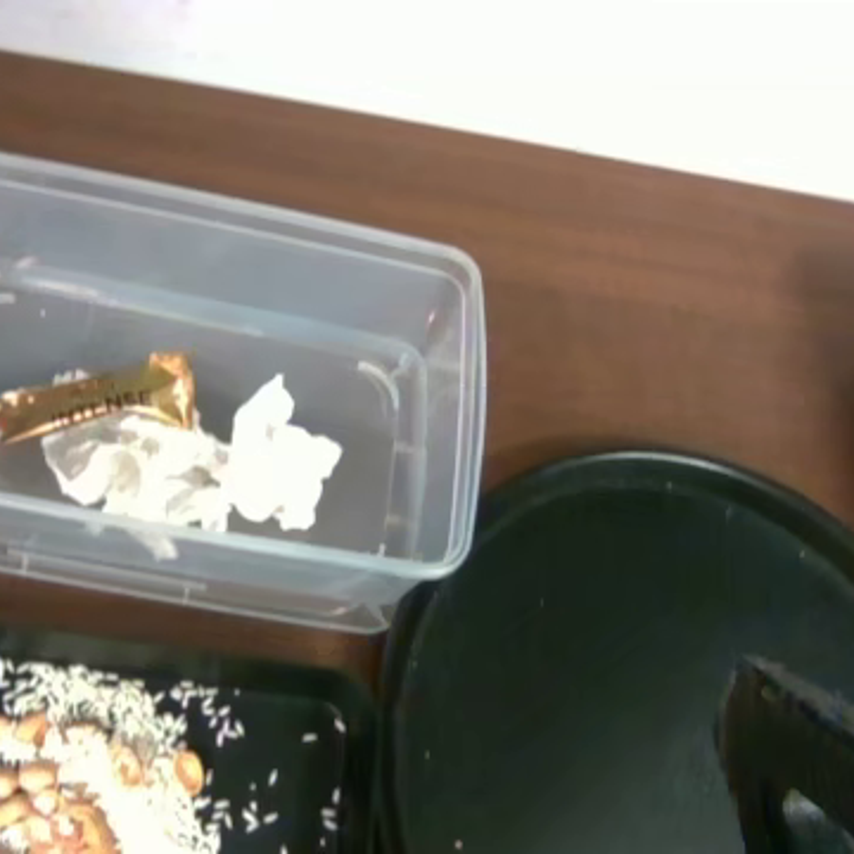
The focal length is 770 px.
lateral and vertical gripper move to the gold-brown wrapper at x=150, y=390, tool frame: left 0.105 m and down 0.087 m
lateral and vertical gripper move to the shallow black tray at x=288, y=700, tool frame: left 0.032 m and down 0.226 m
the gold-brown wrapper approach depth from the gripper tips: 0.301 m
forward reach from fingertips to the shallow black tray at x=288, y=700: 0.221 m
